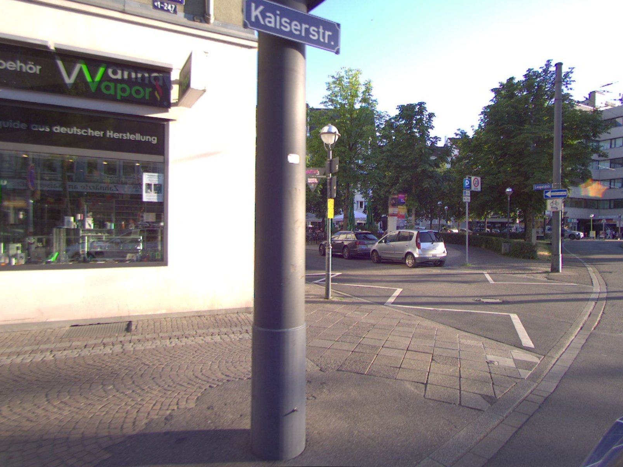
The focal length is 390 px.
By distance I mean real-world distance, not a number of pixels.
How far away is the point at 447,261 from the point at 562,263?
188 inches

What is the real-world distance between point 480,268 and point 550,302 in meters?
7.05

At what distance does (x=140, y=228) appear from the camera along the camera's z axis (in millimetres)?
6175

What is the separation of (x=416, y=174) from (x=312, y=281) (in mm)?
11577

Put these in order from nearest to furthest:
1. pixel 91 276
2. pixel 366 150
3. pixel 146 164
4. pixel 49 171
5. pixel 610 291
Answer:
pixel 91 276 < pixel 146 164 < pixel 610 291 < pixel 49 171 < pixel 366 150

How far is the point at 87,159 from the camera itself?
6242mm

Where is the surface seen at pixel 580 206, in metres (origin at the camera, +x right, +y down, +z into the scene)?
(52.43, -5.08, 74.21)

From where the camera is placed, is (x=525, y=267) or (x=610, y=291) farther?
(x=525, y=267)

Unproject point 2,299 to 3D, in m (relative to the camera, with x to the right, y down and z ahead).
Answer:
(-4.12, 0.84, 5.25)

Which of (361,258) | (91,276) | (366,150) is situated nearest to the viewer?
(91,276)

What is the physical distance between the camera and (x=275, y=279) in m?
11.3

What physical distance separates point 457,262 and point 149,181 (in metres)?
14.3

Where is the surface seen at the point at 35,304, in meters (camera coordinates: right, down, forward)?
(-3.80, 0.94, 5.41)

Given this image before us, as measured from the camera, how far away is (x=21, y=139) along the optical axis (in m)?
5.29

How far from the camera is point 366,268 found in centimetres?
1482

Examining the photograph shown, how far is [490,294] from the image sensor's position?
9403mm

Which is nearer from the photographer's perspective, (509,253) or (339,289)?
(339,289)

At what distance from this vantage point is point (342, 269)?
14.6 m

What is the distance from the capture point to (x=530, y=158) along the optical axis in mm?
21797

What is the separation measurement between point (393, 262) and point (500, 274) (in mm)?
5335

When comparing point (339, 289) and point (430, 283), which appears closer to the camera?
point (339, 289)

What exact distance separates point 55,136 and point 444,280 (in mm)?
10572

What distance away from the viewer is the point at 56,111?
17.7 ft
